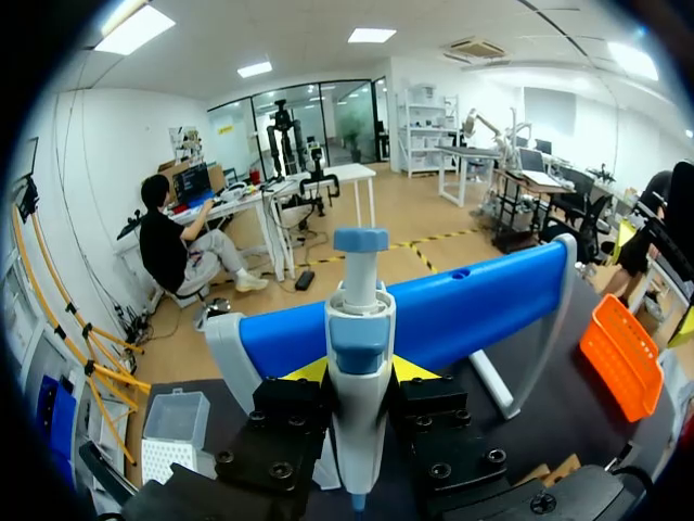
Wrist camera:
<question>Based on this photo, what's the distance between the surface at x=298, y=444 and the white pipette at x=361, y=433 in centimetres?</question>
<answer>4.3 cm</answer>
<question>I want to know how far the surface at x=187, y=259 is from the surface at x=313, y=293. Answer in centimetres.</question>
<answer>96.5 cm</answer>
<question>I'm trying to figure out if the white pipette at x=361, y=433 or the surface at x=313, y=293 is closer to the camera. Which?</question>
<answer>the white pipette at x=361, y=433</answer>
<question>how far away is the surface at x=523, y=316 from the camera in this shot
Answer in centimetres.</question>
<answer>15.0 cm</answer>
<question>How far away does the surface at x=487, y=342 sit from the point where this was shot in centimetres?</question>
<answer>14.8 cm</answer>
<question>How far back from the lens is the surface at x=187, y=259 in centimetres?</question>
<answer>123.1 cm</answer>
